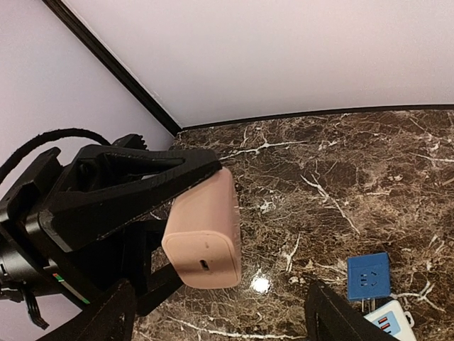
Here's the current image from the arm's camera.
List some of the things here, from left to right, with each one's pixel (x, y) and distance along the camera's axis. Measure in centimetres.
1. white plastic device: [201, 239]; 8.8 cm
2. blue power adapter: [368, 275]; 25.7 cm
3. white plastic device: [391, 317]; 22.7 cm

